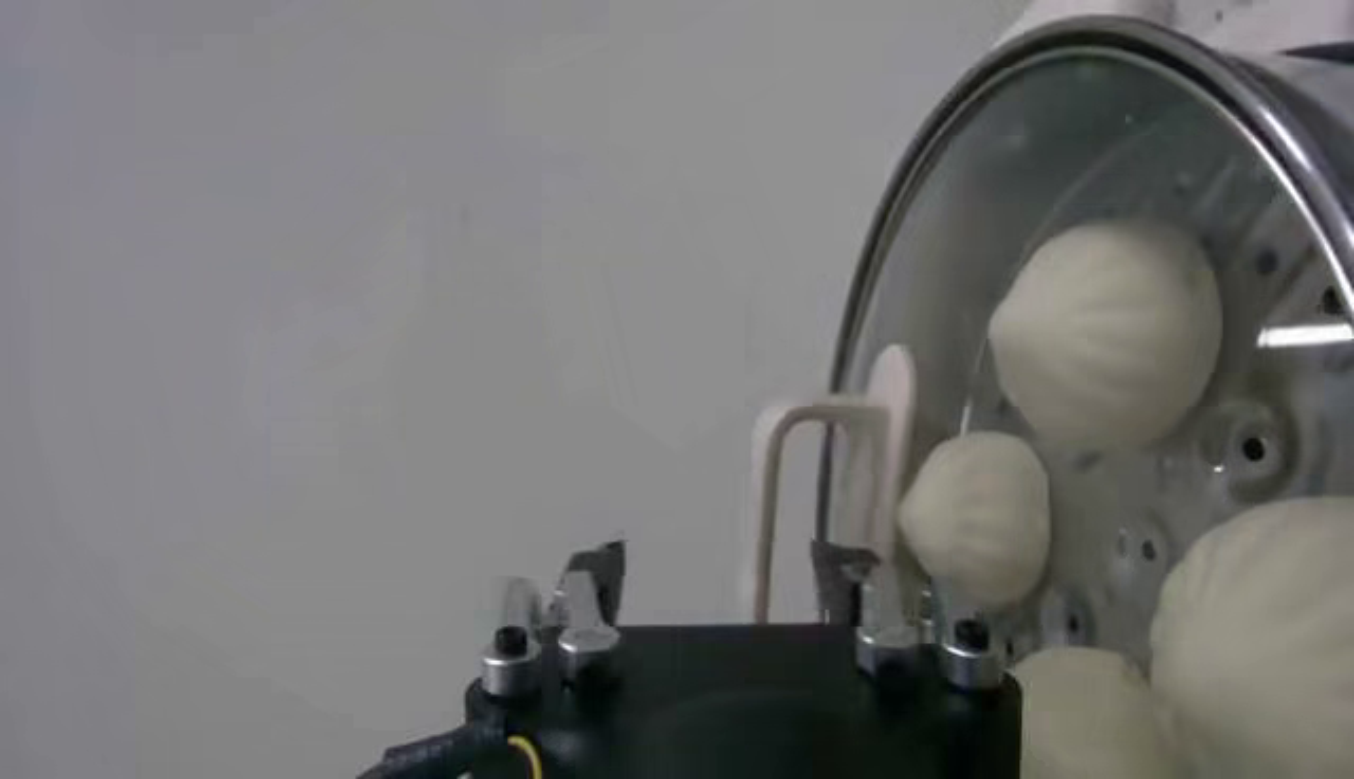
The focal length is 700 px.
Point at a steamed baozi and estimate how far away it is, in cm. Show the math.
Position in the image: (1107, 320)
Edges: (1104, 223), (1104, 447)
Apparent span = 447 − 223 = 224 px
Actual span ≈ 7.4 cm
Distance = focal length × actual span / apparent span = 700 × 7.4 / 224 = 23.1 cm
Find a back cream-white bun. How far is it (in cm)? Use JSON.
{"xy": [1088, 712], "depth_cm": 21.2}
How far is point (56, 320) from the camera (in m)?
0.489
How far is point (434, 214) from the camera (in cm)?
50.8
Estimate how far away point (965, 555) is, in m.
0.284
